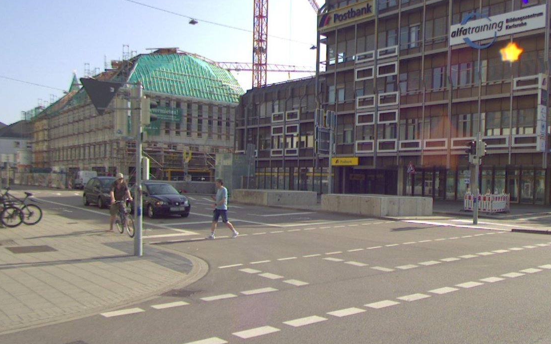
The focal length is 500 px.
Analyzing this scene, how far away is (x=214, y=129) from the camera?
75491 millimetres

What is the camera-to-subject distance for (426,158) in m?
41.5

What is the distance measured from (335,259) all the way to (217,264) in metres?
2.42

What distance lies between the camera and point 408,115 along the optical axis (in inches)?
1702

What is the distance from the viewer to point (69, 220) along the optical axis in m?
18.2

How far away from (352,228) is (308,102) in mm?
41406

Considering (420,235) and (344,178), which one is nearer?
(420,235)

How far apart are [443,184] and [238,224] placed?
3900 cm

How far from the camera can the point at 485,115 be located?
3767 centimetres

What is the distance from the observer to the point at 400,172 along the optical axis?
47086 mm

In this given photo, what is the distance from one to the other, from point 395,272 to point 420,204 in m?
14.4

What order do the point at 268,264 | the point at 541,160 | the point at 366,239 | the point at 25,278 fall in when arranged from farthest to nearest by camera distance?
the point at 541,160 > the point at 366,239 > the point at 268,264 > the point at 25,278

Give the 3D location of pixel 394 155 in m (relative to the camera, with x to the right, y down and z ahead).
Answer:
(10.79, -1.44, 44.11)

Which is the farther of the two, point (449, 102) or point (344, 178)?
point (344, 178)

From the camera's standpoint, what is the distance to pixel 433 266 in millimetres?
9312

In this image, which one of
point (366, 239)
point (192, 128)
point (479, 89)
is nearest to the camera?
point (366, 239)

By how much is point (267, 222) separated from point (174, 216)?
446 centimetres

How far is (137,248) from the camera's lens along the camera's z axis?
36.0 feet

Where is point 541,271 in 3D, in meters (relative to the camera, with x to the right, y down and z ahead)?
(4.84, 1.73, 8.62)

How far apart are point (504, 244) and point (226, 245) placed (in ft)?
23.6

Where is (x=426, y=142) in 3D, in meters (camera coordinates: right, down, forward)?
(12.60, -2.36, 40.53)

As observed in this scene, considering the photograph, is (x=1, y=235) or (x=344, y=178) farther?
(x=344, y=178)

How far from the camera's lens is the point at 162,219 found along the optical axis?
64.6ft
